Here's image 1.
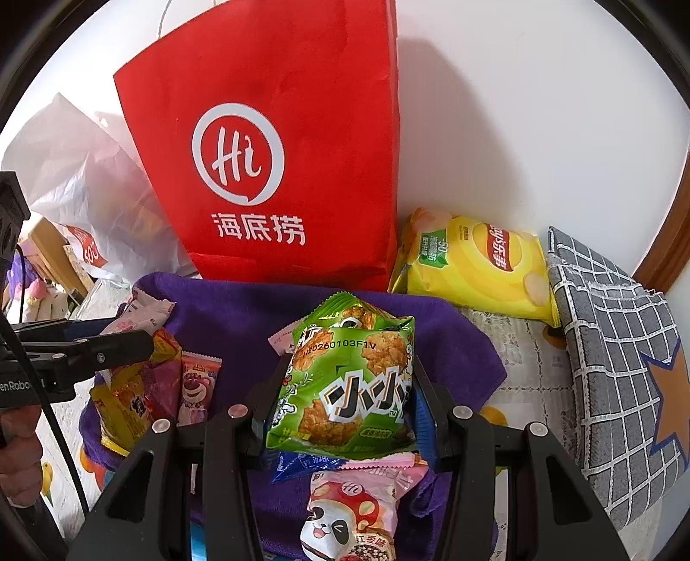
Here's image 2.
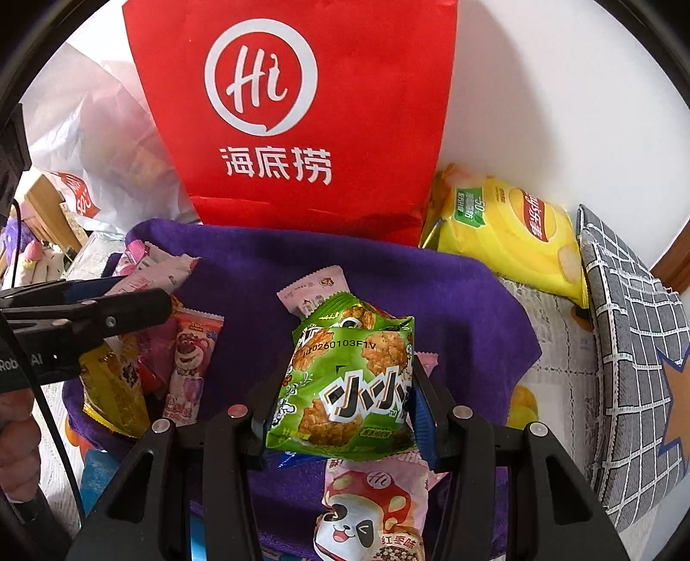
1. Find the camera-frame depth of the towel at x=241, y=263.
around 0.215 m
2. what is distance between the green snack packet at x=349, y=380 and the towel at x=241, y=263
around 0.176 m
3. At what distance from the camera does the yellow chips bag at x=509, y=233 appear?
around 0.191 m
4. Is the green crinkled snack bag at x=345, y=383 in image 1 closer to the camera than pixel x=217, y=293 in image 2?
yep
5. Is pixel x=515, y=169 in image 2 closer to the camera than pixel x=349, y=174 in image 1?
nope
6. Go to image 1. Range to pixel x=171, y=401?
around 0.175 m
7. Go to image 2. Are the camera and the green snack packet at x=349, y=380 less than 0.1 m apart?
yep
